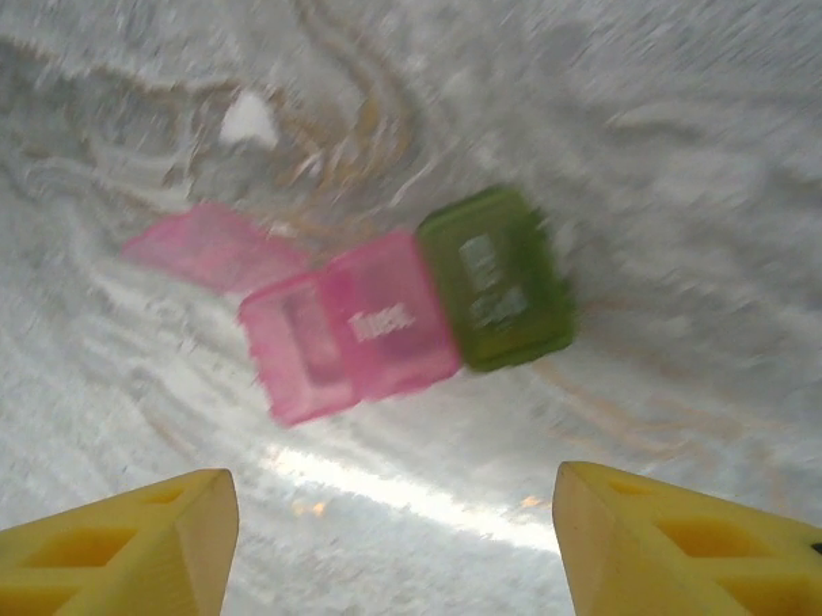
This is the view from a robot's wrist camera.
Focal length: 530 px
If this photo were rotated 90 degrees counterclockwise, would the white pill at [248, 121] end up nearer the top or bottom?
bottom

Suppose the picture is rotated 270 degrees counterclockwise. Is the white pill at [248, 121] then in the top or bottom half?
top

